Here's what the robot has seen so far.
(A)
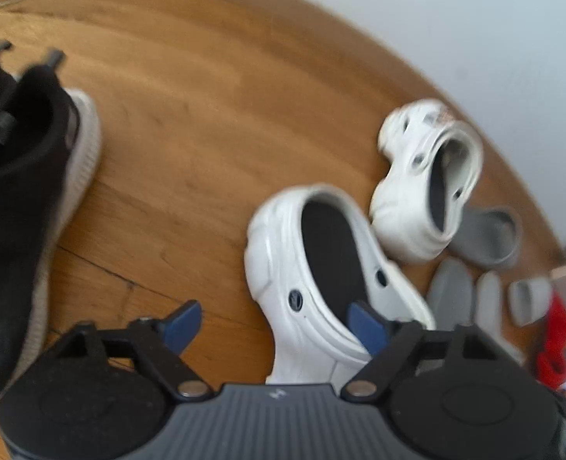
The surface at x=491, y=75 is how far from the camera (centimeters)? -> 33.2 cm
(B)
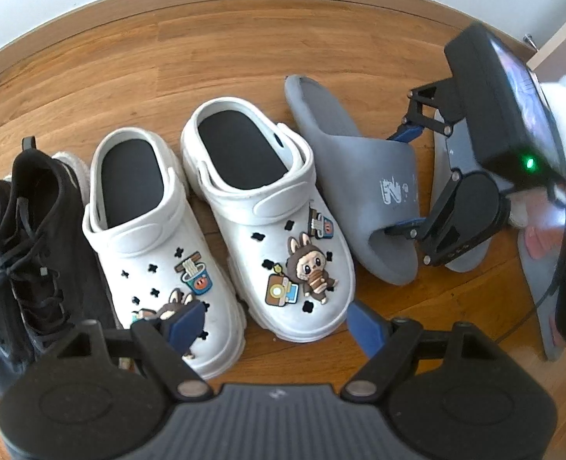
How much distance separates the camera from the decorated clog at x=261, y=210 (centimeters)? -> 19.4 cm
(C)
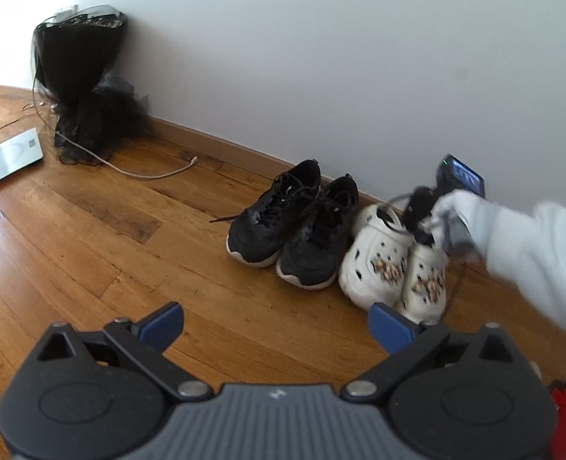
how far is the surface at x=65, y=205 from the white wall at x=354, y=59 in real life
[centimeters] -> 62.6 cm
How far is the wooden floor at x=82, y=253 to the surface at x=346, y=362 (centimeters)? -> 47.1 cm
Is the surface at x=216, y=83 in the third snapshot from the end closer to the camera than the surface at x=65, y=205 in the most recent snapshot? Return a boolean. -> true
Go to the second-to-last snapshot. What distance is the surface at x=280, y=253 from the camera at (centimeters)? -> 20.9 cm
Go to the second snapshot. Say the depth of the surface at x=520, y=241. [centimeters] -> 35.2 cm
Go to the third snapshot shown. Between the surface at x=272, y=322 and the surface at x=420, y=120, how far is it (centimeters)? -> 43.7 cm
